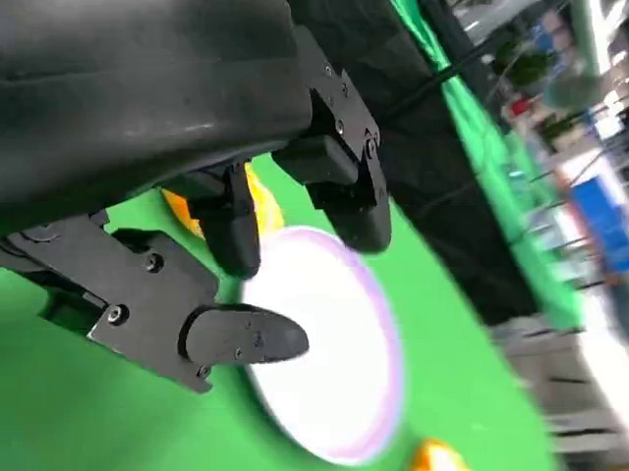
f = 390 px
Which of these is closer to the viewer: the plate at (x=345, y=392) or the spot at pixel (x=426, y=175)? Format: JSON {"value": "plate at (x=345, y=392)"}
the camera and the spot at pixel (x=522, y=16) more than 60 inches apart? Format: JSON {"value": false}
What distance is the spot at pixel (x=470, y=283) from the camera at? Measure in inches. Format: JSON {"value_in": 38}
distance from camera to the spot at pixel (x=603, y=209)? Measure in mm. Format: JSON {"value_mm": 954}
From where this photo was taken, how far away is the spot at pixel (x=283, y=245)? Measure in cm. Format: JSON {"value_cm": 34}
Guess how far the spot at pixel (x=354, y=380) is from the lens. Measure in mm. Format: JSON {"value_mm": 346}
